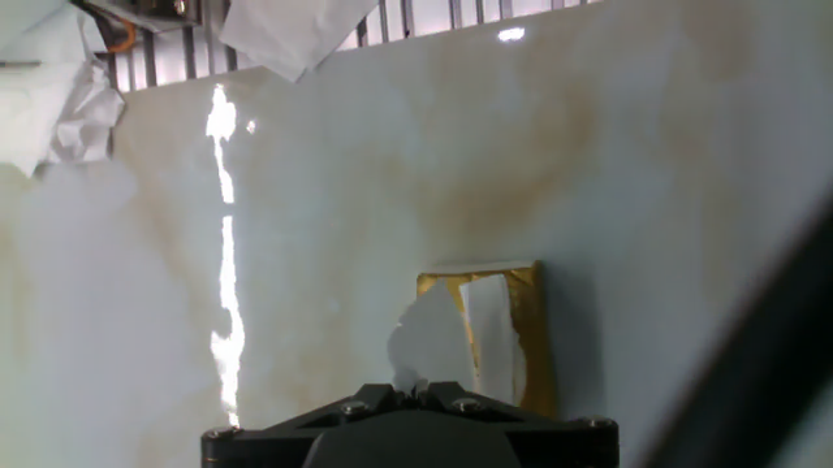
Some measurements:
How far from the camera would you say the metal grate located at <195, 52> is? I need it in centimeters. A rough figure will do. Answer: 52 cm
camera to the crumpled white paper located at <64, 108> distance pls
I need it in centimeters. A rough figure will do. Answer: 52 cm
